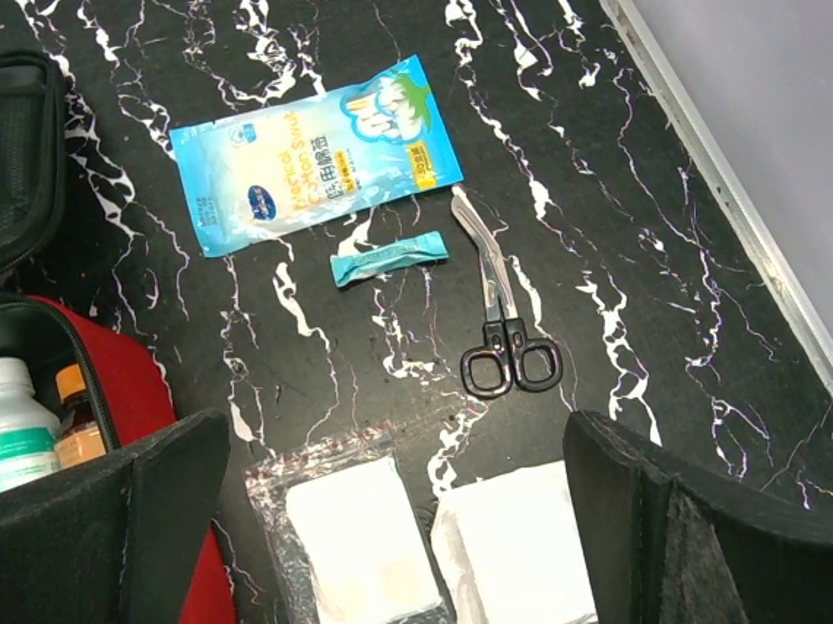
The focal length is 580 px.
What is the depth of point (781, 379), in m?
0.362
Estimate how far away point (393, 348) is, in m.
0.361
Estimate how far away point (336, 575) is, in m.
0.328
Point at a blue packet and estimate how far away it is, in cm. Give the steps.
Position in the image: (274, 171)
Edge pixels: (185, 196), (439, 117)
Span in pixels = √((439 - 185)² + (196 - 117)²) = 266 px
Physical span ≈ 17.6 cm
Depth = focal length × physical span / span in pixels = 580 × 17.6 / 266 = 38.4 cm
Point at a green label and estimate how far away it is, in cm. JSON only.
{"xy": [24, 442], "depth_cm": 29.9}
